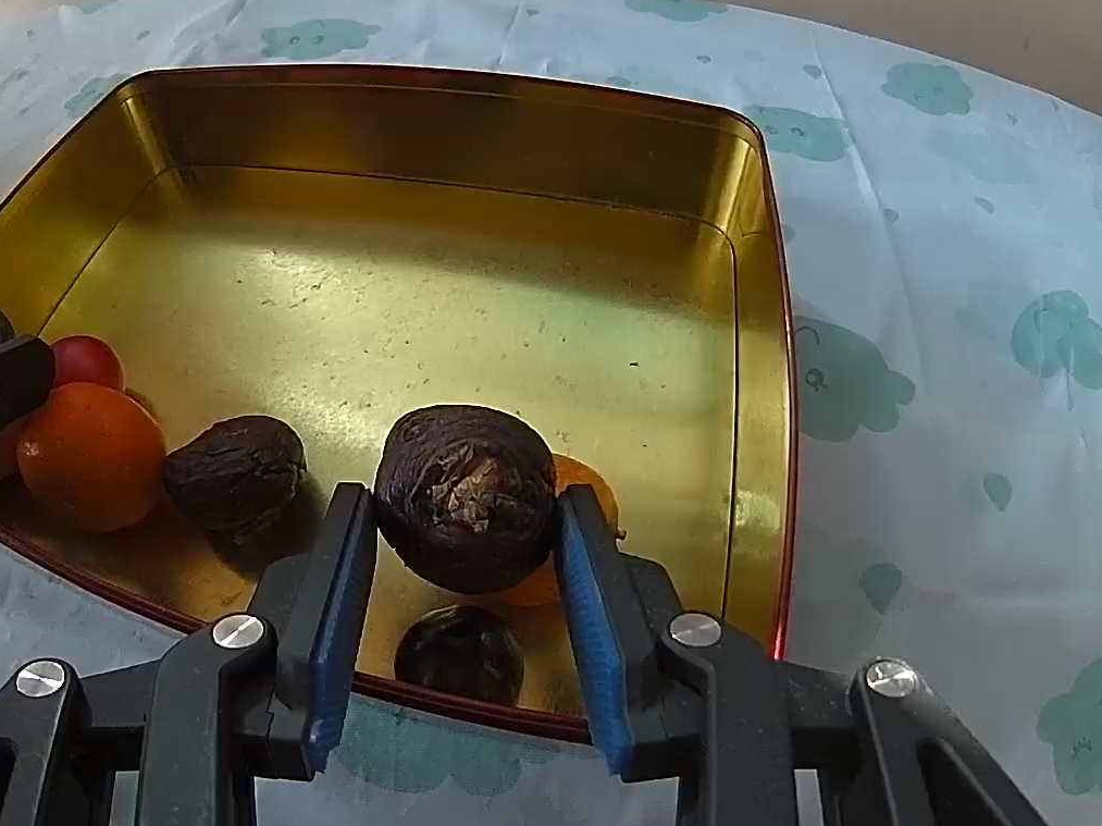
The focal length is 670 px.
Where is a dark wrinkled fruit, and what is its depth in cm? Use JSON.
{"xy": [462, 480], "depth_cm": 11.2}
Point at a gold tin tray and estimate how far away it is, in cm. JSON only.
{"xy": [335, 249], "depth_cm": 22.8}
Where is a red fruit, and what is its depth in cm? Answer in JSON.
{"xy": [82, 357], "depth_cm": 17.4}
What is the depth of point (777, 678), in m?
0.065
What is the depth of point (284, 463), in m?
0.151
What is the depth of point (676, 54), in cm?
30.5
